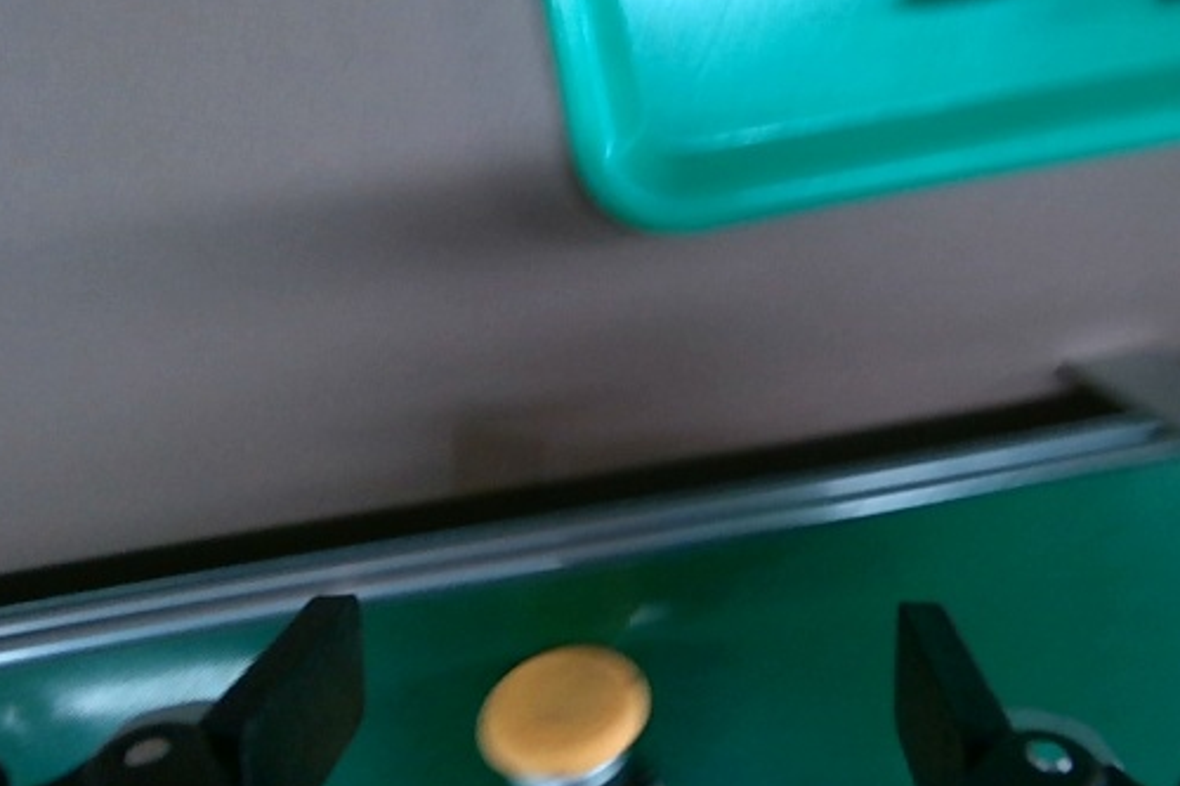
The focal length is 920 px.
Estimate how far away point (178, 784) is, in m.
0.101
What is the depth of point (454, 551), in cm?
24.3
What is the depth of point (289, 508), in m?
0.295
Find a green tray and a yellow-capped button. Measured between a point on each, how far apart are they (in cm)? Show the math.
Green tray: pixel (756, 60), depth ≈ 27.4 cm
Yellow-capped button: pixel (567, 709), depth ≈ 23.1 cm
Offset across the image ≈ 18.3 cm
Depth offset = 27.4 − 23.1 = 4.3 cm
Straight-line distance = √(offset across the image² + depth offset²) = √(18.3² + 4.3²) = 18.8 cm
